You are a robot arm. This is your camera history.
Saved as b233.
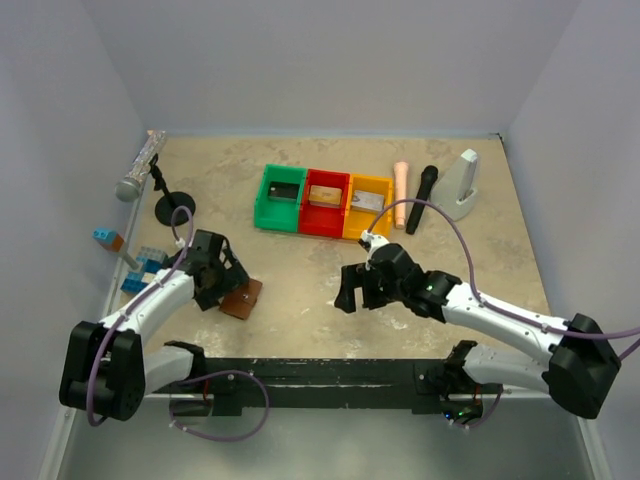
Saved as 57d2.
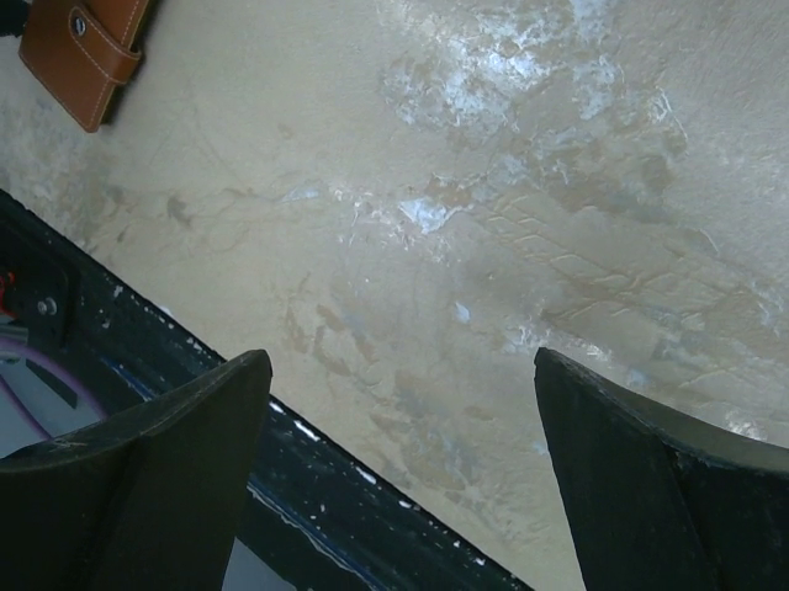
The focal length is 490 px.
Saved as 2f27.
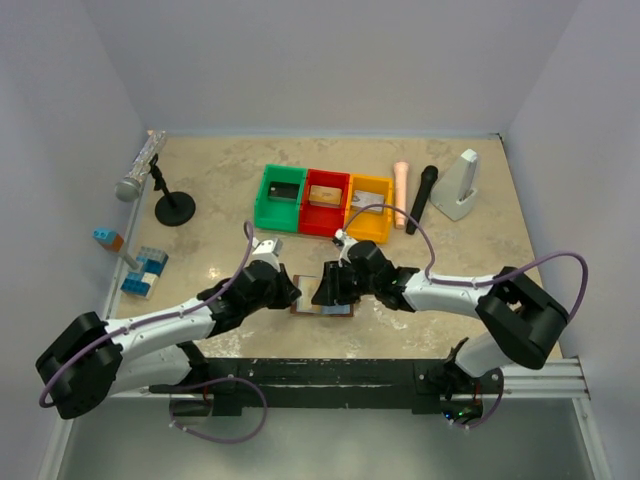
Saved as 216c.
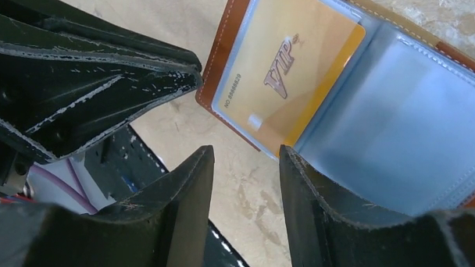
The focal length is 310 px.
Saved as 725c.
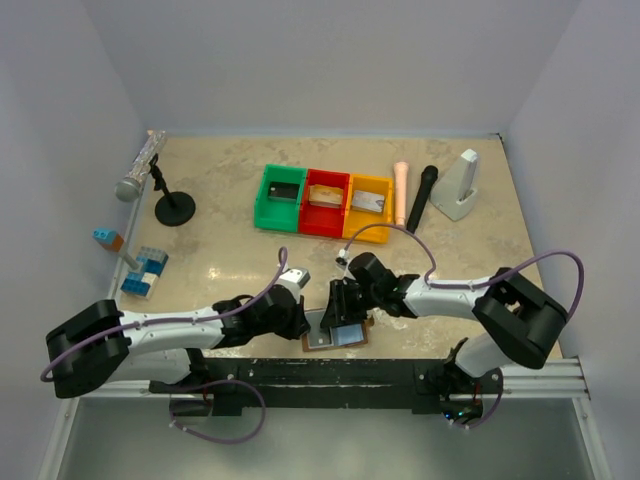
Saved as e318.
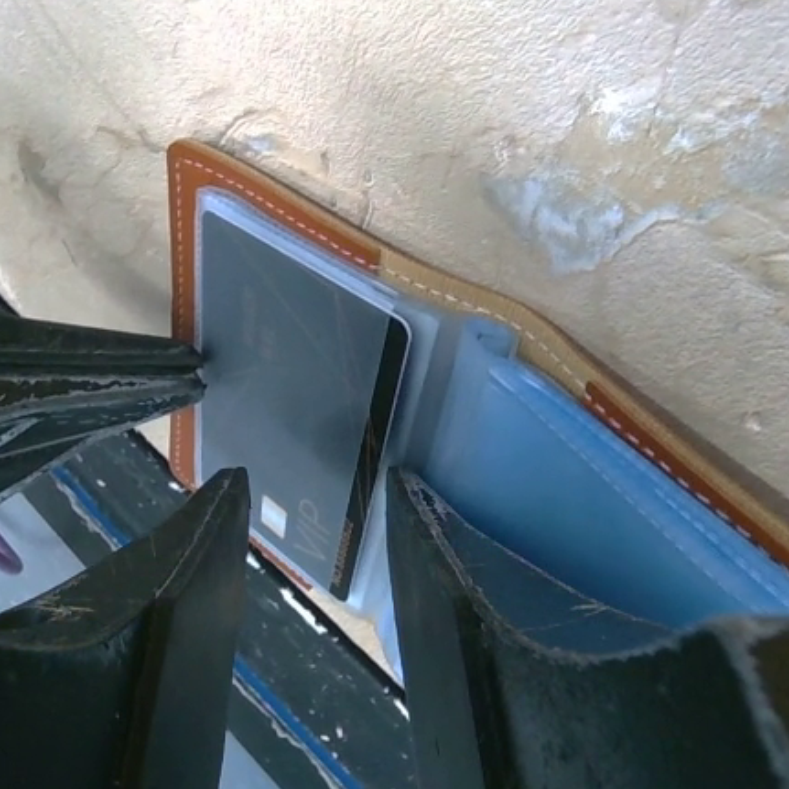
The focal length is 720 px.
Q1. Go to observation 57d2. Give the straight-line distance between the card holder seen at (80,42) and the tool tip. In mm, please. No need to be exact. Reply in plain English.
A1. 265 mm away.

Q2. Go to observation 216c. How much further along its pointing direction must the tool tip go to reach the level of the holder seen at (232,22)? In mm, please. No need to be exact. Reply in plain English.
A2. 70 mm in the pointing direction.

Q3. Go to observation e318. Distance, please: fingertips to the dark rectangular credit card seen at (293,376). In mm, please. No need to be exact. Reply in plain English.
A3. About 23 mm from the dark rectangular credit card seen at (293,376).

